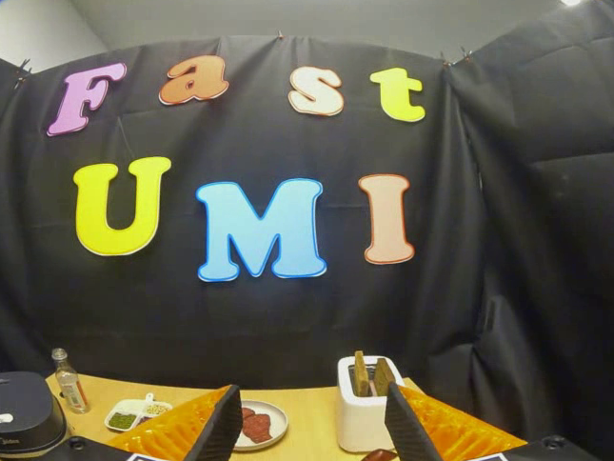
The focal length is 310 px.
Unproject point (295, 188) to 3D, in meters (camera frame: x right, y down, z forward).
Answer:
(-0.033, -0.138, 0.868)

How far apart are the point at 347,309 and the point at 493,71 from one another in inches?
43.07

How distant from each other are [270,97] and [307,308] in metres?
0.74

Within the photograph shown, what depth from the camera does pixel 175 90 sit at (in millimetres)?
843

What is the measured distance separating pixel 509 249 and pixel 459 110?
0.63 metres

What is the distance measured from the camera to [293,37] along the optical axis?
93.3 centimetres

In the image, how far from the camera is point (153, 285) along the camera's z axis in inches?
30.74

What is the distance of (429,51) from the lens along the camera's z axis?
3.488ft

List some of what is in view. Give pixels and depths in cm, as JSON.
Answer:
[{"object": "white chopstick holder", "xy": [361, 419], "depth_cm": 43.3}]

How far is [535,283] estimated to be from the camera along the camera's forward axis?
687mm

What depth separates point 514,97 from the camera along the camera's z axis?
73.7 centimetres

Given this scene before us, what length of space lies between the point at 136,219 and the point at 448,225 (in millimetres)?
969

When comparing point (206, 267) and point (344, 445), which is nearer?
point (344, 445)

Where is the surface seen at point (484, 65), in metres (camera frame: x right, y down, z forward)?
(0.660, -0.752, 0.861)

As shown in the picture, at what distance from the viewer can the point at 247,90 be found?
877 mm

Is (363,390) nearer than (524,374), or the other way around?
(363,390)

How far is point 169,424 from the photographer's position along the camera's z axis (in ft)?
0.28

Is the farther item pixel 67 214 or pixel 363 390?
pixel 67 214
